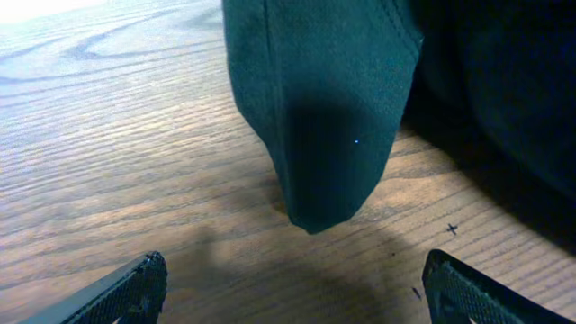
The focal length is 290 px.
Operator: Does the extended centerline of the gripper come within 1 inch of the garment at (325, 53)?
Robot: No.
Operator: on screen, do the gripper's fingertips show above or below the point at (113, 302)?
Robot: The gripper's fingertips appear above the point at (113, 302) in the picture.
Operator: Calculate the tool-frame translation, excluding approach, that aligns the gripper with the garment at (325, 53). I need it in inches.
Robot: Go 0.4 inches right and 2.5 inches up.
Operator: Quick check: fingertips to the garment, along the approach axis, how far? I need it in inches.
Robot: 0.2 inches or so.
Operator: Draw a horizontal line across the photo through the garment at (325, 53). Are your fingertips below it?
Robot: Yes.
